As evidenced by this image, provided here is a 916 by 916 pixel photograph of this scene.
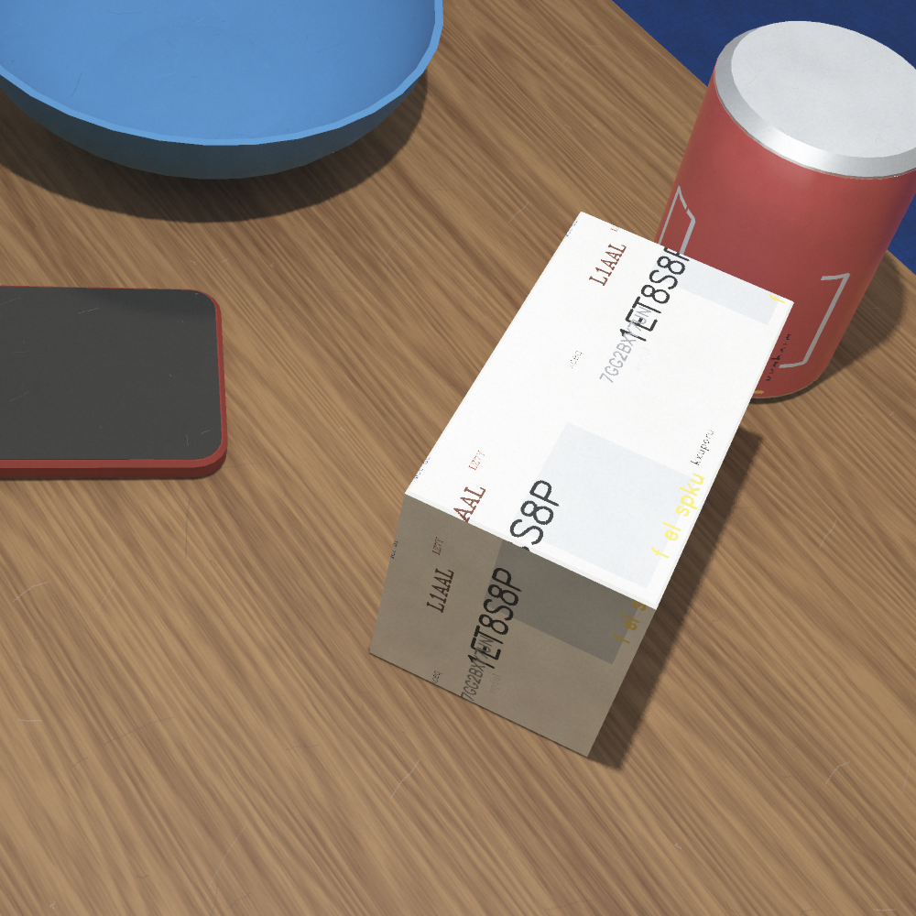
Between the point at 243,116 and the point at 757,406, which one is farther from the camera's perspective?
the point at 243,116

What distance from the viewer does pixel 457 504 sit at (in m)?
0.404

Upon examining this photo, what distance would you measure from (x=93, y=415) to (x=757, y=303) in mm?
207

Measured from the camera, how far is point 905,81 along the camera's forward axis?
0.499m

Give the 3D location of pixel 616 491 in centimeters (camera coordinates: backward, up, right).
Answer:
(-41.5, -0.9, 4.2)

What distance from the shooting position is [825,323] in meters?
0.526

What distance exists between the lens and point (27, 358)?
1.651ft

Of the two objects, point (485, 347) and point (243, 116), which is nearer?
point (485, 347)

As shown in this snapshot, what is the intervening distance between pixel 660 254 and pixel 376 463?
0.113m

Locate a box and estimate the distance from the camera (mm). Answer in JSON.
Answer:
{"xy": [573, 480], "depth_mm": 415}

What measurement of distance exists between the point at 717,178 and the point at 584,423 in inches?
4.46

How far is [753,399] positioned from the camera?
55.5cm

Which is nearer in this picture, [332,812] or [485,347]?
[332,812]

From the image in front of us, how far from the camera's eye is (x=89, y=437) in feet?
1.599

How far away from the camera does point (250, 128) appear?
59.5 centimetres

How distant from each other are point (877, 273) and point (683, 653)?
20.3 cm

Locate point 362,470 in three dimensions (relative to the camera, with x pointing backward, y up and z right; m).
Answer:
(-0.507, -0.004, -0.031)

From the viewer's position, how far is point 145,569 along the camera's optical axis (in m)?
0.471
